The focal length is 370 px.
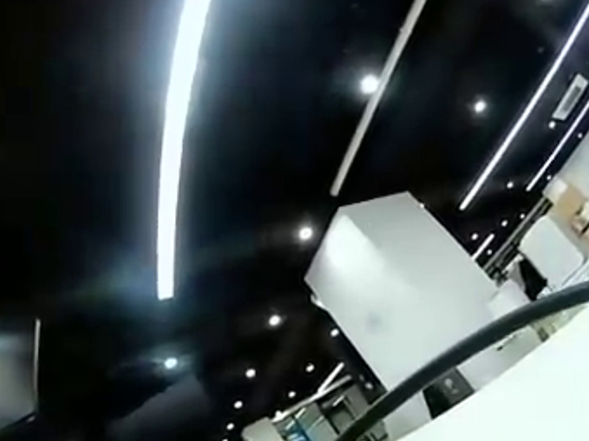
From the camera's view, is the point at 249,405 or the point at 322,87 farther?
the point at 249,405

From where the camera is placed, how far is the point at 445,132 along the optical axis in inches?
152.76

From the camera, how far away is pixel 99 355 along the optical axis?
10.392 feet

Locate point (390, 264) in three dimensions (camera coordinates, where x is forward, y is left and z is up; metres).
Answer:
(2.909, -0.778, -0.353)

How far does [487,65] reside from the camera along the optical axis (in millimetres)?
3399

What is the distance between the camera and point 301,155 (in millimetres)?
3097

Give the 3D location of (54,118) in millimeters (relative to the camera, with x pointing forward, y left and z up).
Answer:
(1730, 1366, 636)

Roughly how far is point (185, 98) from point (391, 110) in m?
2.18

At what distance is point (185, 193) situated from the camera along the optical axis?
8.867ft

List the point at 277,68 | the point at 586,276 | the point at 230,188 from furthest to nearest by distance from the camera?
the point at 230,188 → the point at 277,68 → the point at 586,276

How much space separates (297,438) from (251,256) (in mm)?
2816

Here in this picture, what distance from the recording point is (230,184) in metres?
2.90

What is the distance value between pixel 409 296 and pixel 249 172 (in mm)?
1611

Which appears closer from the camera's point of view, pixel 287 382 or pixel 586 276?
pixel 586 276

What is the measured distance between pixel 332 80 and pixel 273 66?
1.781 feet

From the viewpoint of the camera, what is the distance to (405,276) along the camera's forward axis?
285.7cm

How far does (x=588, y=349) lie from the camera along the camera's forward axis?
1.439 feet

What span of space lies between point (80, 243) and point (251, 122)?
4.997 ft

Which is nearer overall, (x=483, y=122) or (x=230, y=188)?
(x=230, y=188)

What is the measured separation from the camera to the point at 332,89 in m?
2.77

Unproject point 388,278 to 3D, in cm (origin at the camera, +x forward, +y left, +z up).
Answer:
(292.8, -77.2, -47.2)

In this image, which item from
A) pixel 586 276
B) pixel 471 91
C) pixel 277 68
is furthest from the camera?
pixel 471 91

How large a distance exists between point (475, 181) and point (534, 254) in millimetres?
3061
